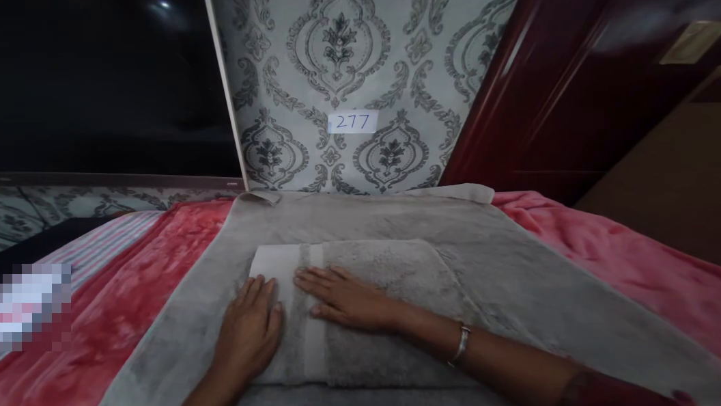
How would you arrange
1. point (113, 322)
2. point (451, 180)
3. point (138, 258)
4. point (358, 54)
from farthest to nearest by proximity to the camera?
point (451, 180), point (358, 54), point (138, 258), point (113, 322)

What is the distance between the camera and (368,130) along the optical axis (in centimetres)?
60.7

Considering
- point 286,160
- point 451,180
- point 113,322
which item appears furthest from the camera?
point 451,180

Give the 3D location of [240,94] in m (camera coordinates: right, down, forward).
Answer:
(-0.288, -0.342, 0.474)

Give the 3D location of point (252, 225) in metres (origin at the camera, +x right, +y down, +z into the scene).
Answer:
(-0.288, 0.079, 0.538)

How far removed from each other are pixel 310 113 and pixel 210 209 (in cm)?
43.8

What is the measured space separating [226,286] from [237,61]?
0.611 metres

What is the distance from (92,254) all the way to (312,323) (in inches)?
21.65

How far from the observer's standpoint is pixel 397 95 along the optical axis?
0.569 m

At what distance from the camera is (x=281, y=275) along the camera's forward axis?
1.244 ft

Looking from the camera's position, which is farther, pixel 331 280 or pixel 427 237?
pixel 427 237

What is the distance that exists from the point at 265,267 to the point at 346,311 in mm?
180

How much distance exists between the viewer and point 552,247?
65.2 cm

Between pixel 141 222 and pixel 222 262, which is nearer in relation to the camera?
pixel 222 262

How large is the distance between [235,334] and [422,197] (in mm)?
633

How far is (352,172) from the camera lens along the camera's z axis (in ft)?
2.234

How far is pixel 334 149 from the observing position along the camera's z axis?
0.618 metres

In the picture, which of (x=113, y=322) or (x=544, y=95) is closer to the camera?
(x=113, y=322)

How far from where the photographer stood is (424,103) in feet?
1.961

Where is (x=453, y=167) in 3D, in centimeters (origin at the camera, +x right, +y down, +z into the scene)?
(26.9, -14.1, 73.5)

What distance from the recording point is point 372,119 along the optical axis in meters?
0.589

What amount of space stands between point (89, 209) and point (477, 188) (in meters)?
1.255

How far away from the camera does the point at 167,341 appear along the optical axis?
0.865 feet
